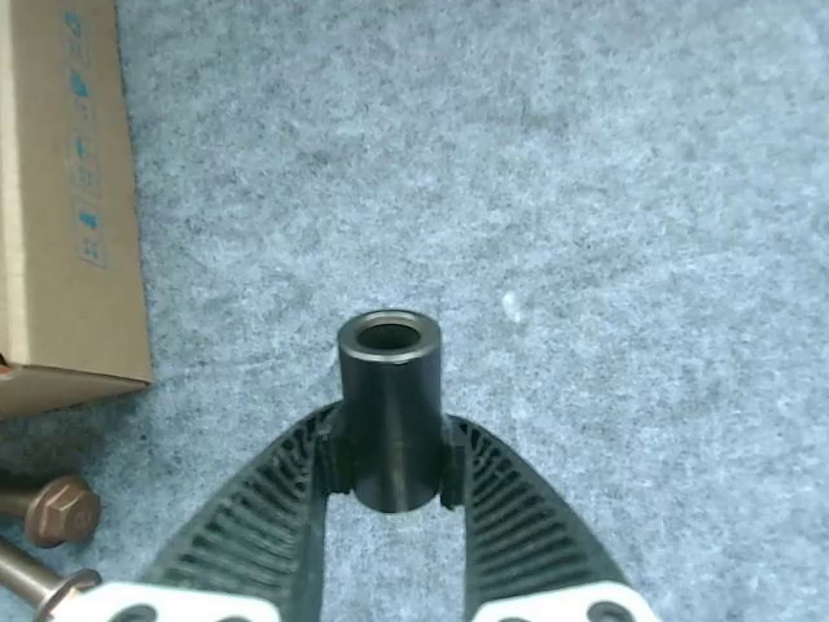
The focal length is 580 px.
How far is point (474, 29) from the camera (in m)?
0.19
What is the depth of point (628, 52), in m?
0.18
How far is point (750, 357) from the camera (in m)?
0.16
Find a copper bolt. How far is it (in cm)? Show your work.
Location: (58, 512)
Edge pixels: (45, 484), (58, 544)
Size in the image = √((58 - 45)² + (544 - 484)²) = 61 px
Actual size ≈ 1.7 cm
Distance from the camera = focal length × actual size / size in the image = 580 × 1.7 / 61 = 16.2 cm
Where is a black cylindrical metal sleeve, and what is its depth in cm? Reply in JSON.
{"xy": [395, 420], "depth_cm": 10.5}
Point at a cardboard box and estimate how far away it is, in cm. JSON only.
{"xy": [73, 316], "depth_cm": 15.4}
